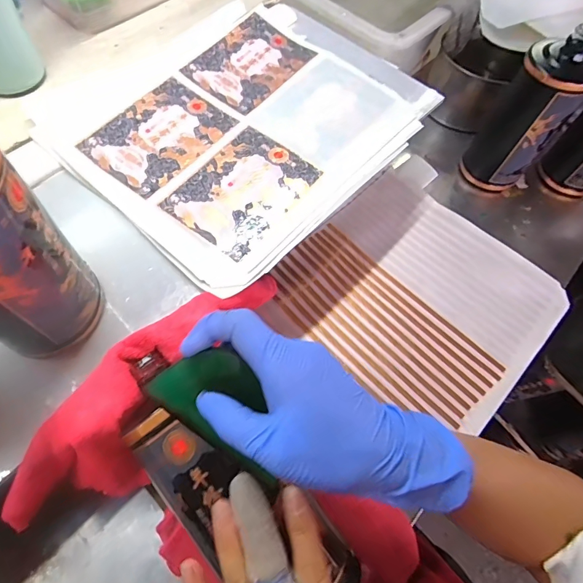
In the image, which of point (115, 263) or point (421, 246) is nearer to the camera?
point (115, 263)

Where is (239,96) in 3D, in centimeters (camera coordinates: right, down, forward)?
(-5.7, -21.1, 41.4)

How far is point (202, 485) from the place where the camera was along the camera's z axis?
0.785 feet

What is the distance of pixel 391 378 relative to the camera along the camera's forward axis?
0.432 m

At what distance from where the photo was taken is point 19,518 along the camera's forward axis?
26.9 cm

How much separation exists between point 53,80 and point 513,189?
589 mm

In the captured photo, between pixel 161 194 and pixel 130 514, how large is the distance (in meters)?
0.289

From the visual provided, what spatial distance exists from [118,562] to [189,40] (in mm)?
530

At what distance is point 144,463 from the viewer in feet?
0.825

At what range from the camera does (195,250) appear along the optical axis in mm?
330

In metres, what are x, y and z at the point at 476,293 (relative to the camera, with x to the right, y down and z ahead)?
(0.216, 0.001, 0.488)

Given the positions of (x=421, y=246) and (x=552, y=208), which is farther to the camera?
(x=552, y=208)

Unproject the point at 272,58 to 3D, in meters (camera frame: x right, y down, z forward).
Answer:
(-0.023, -0.270, 0.446)

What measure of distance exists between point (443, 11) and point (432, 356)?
0.443 m

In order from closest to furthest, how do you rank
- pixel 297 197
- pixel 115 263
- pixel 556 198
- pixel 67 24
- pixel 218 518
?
1. pixel 218 518
2. pixel 115 263
3. pixel 297 197
4. pixel 67 24
5. pixel 556 198

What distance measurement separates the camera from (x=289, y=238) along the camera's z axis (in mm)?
349

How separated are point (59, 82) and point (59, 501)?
409 mm

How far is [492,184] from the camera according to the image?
0.554m

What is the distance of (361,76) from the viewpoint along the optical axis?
0.449 metres

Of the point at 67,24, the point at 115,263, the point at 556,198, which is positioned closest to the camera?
the point at 115,263

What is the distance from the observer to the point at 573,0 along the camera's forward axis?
559mm

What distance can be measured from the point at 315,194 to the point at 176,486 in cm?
26.4

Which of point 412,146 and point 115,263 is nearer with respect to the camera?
point 115,263
